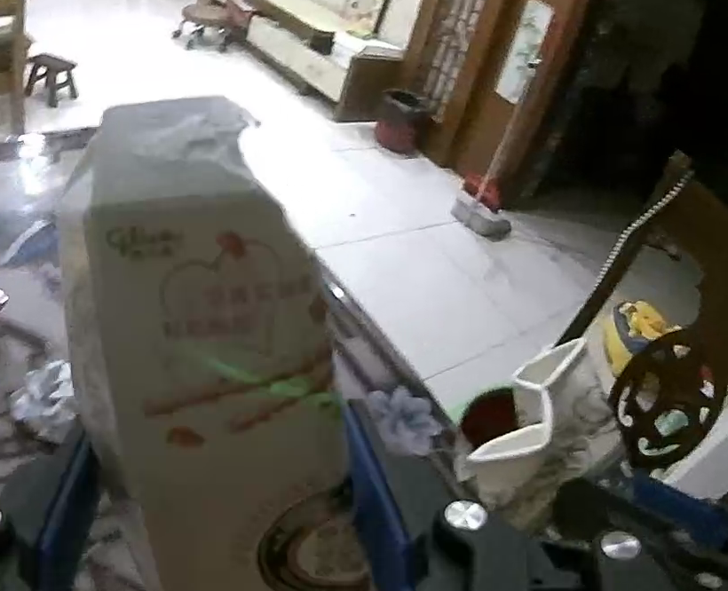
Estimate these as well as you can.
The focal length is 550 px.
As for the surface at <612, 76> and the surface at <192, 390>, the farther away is the surface at <612, 76>.
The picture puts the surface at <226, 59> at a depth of 9.8 ft.
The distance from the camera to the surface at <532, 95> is 7.2 ft.
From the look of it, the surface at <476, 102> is 8.2 ft from the camera.
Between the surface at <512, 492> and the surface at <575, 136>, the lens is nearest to the surface at <512, 492>.
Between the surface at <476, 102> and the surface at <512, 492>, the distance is 8.5 ft.
